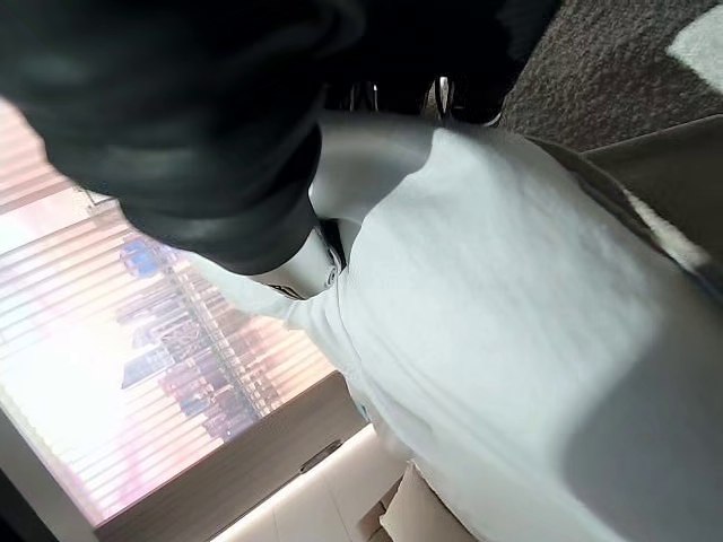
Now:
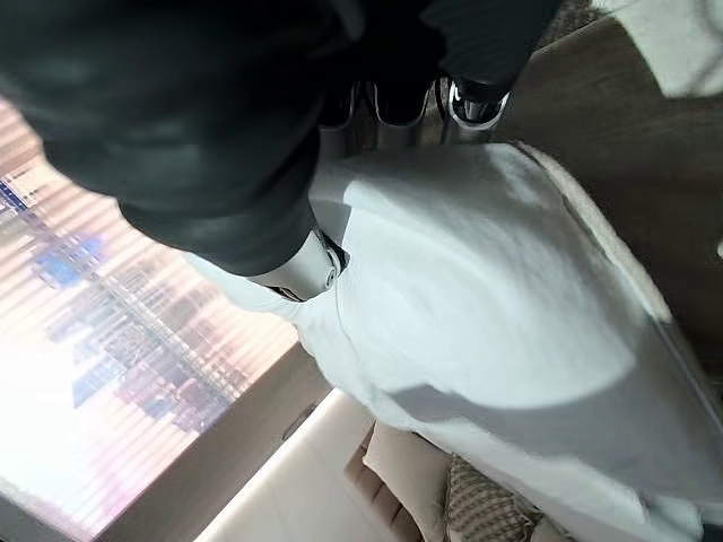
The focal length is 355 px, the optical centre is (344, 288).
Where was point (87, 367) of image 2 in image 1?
[142, 353]
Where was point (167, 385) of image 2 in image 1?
[207, 386]
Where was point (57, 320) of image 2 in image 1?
[127, 303]
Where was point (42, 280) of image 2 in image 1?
[125, 266]
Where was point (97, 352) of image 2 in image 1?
[154, 341]
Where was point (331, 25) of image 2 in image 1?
on the gripper
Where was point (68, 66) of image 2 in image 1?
on the gripper
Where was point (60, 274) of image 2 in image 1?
[141, 264]
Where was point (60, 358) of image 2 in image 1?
[121, 338]
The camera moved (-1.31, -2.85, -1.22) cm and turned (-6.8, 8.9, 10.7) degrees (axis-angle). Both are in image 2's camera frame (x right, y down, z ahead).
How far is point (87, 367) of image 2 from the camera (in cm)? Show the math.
Match in image 1: (142, 353)
Lens distortion: small
Without the rotation = (142, 353) rotated by (6.8, -8.9, -10.7) degrees = (81, 359)
Shift in y = 359 - 367 = -8 px, too small to triangulate
Depth ≈ 110.2 cm
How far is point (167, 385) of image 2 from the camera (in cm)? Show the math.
Match in image 1: (207, 386)
Lens distortion: small
Without the rotation = (207, 386) rotated by (6.8, -8.9, -10.7) degrees = (163, 377)
Shift in y = 377 - 385 = -8 px, too small to triangulate
Depth ≈ 122.4 cm
